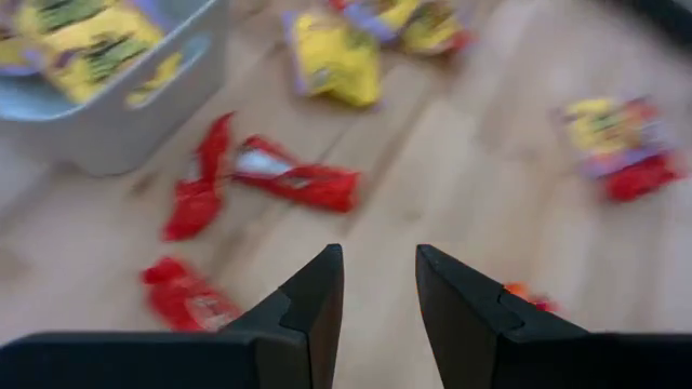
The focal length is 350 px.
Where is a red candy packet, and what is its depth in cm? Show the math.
Location: (318, 185)
Endpoints: (238, 155), (355, 196)
Size in the image = √((355 − 238)² + (196 − 155)²) = 124 px
True size ≈ 8.1 cm
Depth = focal length × true size / size in the image = 350 × 8.1 / 124 = 22.9 cm
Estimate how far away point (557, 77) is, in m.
0.346
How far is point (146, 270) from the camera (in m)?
0.192
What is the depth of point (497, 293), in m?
0.073
